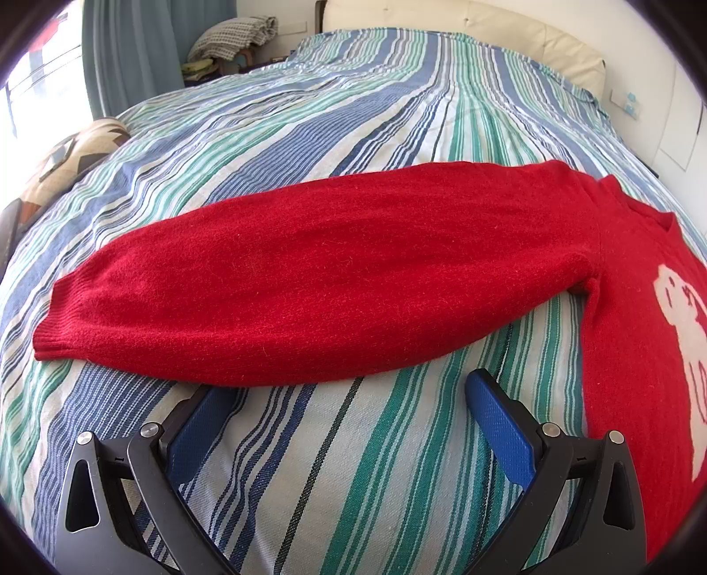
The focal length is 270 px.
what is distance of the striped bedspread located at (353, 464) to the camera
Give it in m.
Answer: I'd say 0.070 metres.
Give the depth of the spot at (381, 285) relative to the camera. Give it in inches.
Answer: Roughly 4.0 inches from the viewpoint.
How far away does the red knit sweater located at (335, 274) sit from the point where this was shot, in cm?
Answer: The red knit sweater located at (335, 274) sits about 10.5 centimetres away.
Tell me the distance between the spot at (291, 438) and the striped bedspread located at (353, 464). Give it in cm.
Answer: About 2.0 centimetres, straight-line.
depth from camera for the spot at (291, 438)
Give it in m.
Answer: Roughly 0.074 metres from the viewpoint.
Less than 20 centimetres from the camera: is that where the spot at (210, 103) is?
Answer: no
